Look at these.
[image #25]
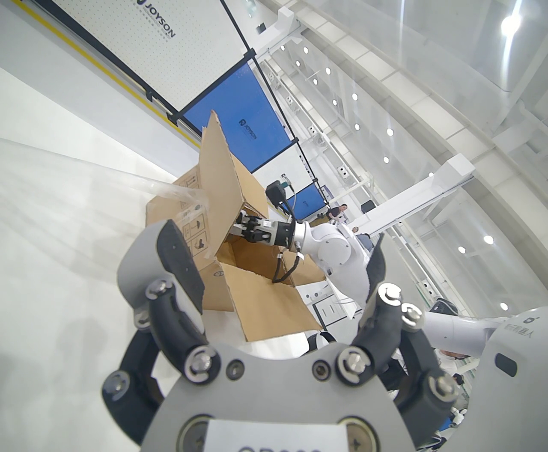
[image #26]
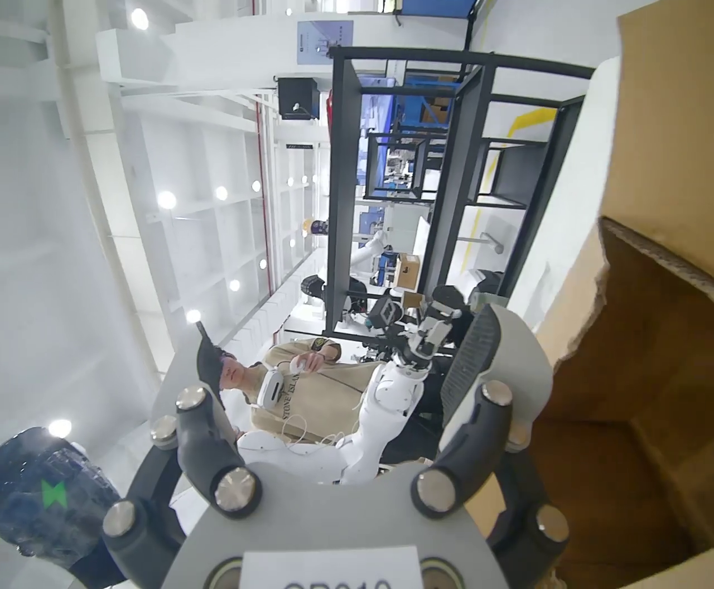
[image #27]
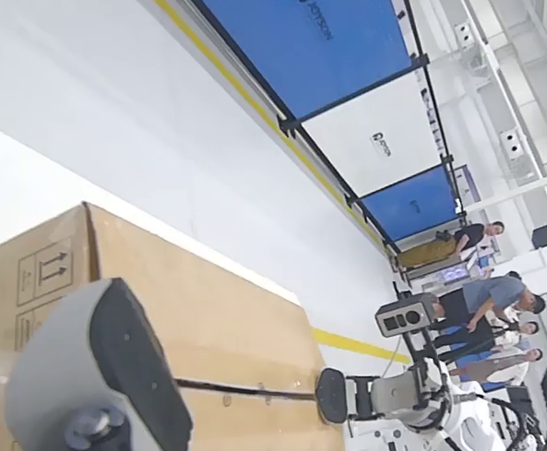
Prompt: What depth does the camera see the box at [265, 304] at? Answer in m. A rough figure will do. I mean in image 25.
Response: Estimated at 0.3 m.

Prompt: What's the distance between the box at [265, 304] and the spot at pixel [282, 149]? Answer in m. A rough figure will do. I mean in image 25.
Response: I'd say 3.4 m.

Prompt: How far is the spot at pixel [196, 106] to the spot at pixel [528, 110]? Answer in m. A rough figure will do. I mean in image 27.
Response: approx 5.8 m

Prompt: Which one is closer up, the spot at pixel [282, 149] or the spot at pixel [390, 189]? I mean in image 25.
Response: Pretty sure it's the spot at pixel [282, 149].

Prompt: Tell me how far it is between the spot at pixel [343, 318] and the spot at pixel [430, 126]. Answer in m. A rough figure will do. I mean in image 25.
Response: That's roughly 5.0 m.

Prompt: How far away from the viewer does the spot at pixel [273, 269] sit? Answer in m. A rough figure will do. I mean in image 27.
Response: 2.4 m.

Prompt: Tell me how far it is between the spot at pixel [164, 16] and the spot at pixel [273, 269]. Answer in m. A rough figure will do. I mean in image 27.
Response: Roughly 1.4 m in a straight line.

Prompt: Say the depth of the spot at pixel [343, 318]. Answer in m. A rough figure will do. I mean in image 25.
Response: That's 3.0 m.

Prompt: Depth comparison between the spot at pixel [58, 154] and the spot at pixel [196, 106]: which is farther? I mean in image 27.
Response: The spot at pixel [196, 106] is further.

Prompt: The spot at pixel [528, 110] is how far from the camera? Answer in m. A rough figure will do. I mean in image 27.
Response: Maybe 6.3 m.

